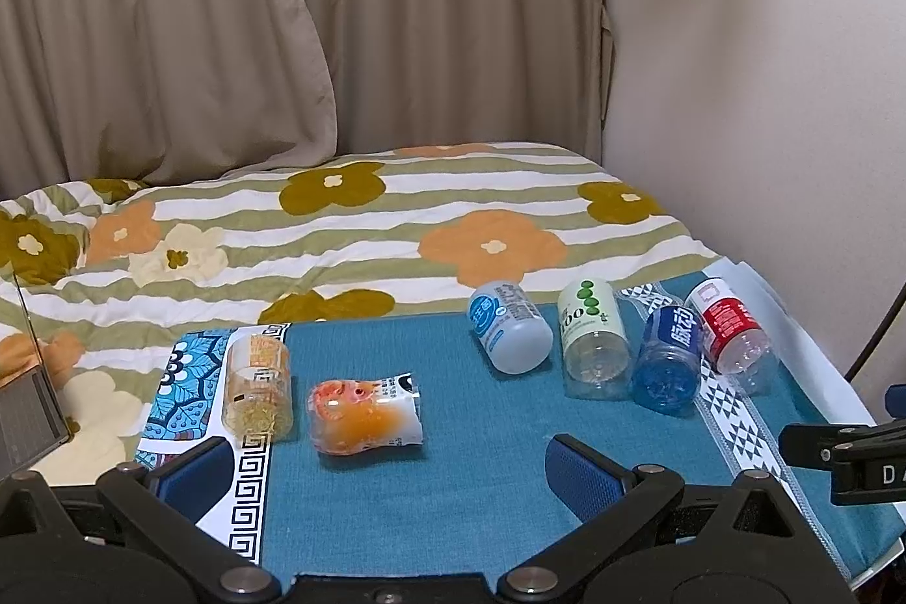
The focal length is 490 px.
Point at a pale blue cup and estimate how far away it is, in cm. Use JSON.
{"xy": [510, 328], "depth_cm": 40.8}
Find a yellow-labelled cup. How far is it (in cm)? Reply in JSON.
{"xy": [260, 390], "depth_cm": 37.5}
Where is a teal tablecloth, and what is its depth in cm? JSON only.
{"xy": [465, 465], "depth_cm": 37.3}
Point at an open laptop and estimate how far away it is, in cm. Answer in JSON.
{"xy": [13, 432], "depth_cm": 63.0}
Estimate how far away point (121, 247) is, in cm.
108.5
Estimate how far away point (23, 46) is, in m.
0.984
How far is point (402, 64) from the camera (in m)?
1.331
